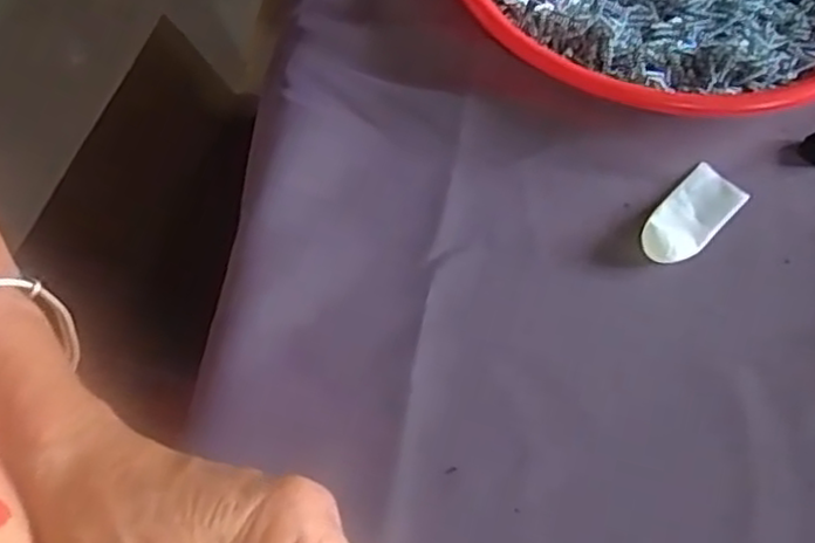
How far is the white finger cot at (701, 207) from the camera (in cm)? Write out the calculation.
Edge pixels: (726, 179), (649, 259)
Actual size ≈ 4.9 cm
Size in the image = √((726 - 649)² + (259 - 179)²) = 111 px
Focal length ≈ 800 px
Depth = focal length · actual size / size in the image = 800 · 4.9 / 111 = 35.3 cm
